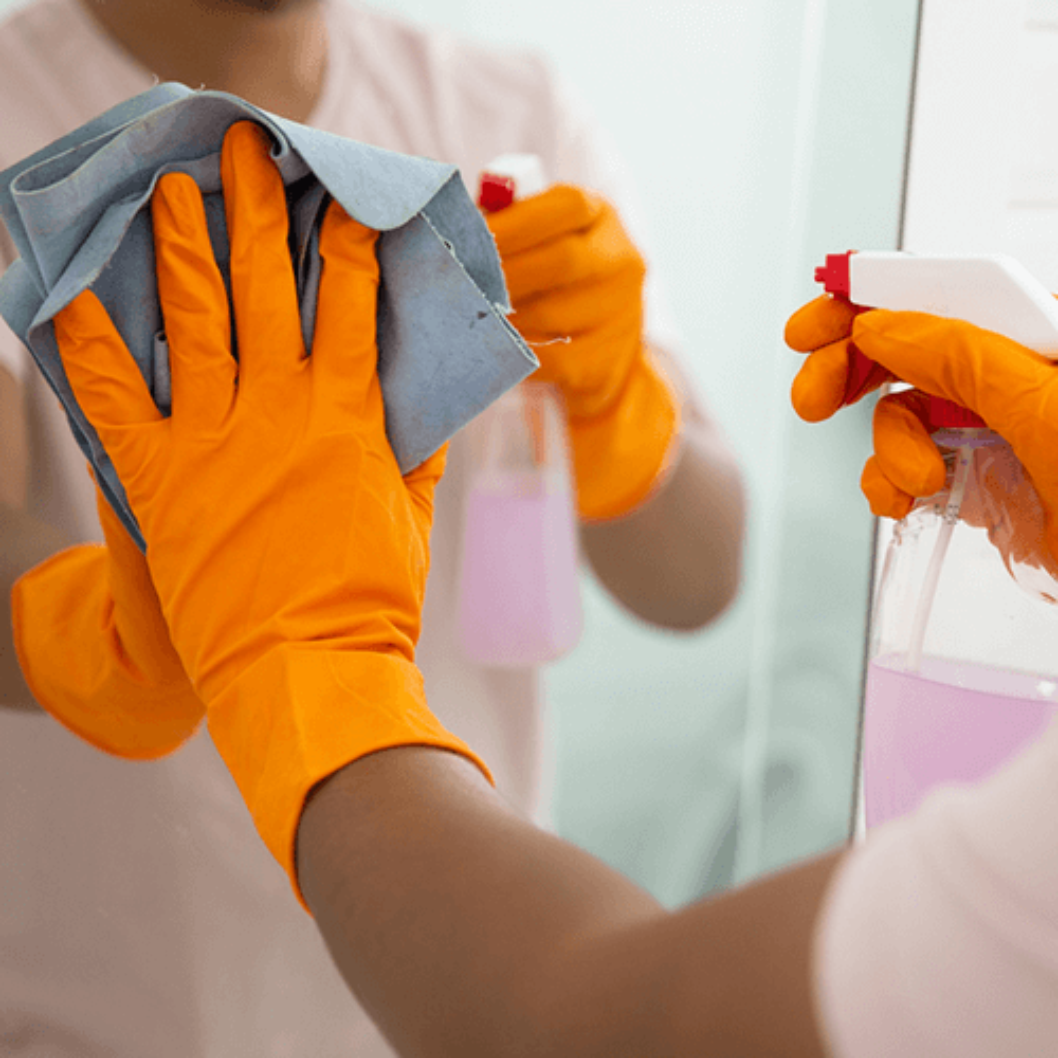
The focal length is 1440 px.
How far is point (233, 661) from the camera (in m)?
0.51
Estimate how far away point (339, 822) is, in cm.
43.3
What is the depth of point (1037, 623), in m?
0.55
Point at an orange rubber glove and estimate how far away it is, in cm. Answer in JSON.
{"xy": [271, 491], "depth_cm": 51.3}
